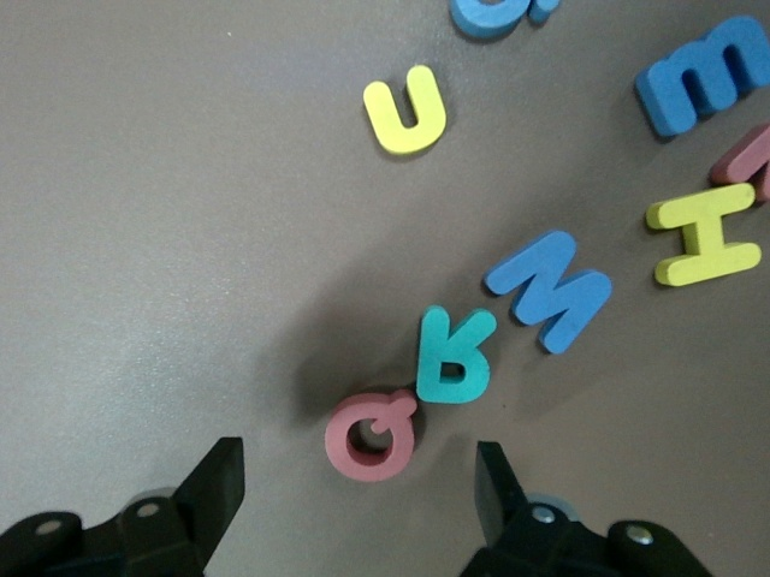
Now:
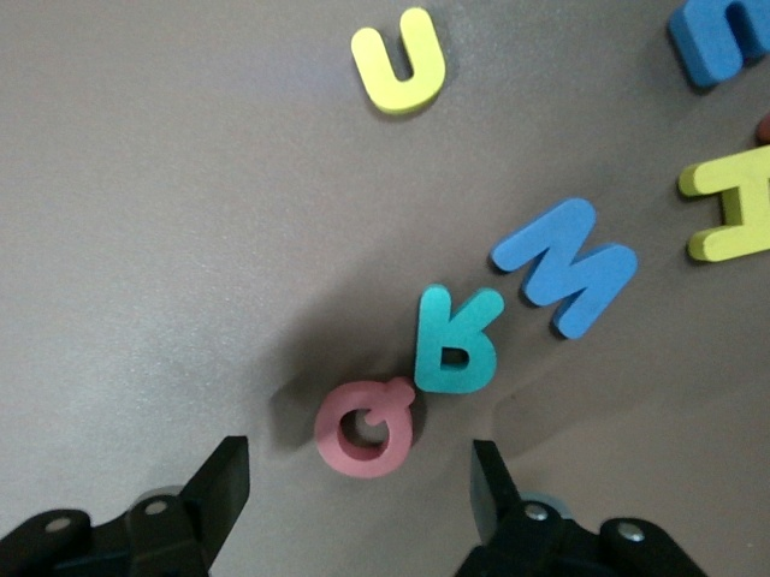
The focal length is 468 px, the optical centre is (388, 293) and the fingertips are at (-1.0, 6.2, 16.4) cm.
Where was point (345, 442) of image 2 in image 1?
[352, 449]
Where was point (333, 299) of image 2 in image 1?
[342, 319]
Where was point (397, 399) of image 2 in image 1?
[400, 410]
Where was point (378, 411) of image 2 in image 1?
[383, 421]
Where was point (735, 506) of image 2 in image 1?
[700, 499]
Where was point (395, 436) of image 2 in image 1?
[398, 443]
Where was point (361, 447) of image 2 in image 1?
[367, 453]
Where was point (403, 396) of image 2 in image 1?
[406, 406]
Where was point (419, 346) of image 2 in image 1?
[420, 361]
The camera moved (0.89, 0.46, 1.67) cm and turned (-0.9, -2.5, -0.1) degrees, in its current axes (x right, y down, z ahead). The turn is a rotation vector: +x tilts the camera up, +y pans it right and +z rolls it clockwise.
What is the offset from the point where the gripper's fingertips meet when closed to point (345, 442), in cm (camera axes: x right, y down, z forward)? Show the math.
Match in image 1: (352, 449)
Lens distortion: small
Corrected for the turn = (352, 449) rotated by (0.9, 2.5, 0.1) degrees = (372, 440)
Disparity in x = 372 - 345 = 27 px
Pixels from centre = 372 - 388 = -16 px
Depth = (focal length × move right - pixels from centre × move ahead) / disparity = (468 × 0.89 - (-16) × 1.67) / 27 = (416.52 - (-26.72)) / 27 = 443.24 / 27 = 16.4 cm
Right of the camera = (x - centre x) × depth / focal length = (345 - 388) × 16.4 / 468 = -1.5 cm
Down from the camera = (y - centre y) × depth / focal length = (442 - 293) × 16.4 / 468 = 5.2 cm
Offset = (right, down, depth) - fingertips = (-1.5, 5.2, 16.4) - (-1.0, 6.2, 16.4) = (-0.5, -1.0, 0.0) cm
If I closed now, would that point be between the fingertips? yes
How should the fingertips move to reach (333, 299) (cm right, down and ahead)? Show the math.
Match in image 1: (342, 319)
Lens distortion: small
Corrected for the turn = (342, 319) rotated by (0.9, 2.5, 0.1) degrees = (363, 311)
Disparity in x = 363 - 333 = 30 px
Pixels from centre = 363 - 388 = -25 px
Depth = (focal length × move right - pixels from centre × move ahead) / disparity = (468 × 0.89 - (-25) × 1.67) / 30 = (416.52 - (-41.75)) / 30 = 458.27 / 30 = 15.3 cm
Right of the camera = (x - centre x) × depth / focal length = (333 - 388) × 15.3 / 468 = -1.8 cm
Down from the camera = (y - centre y) × depth / focal length = (299 - 293) × 15.3 / 468 = 0.2 cm
Offset = (right, down, depth) - fingertips = (-1.8, 0.2, 15.3) - (-1.0, 6.2, 16.4) = (-0.8, -6.0, -1.1) cm
If I closed now, would that point be between the fingertips? no
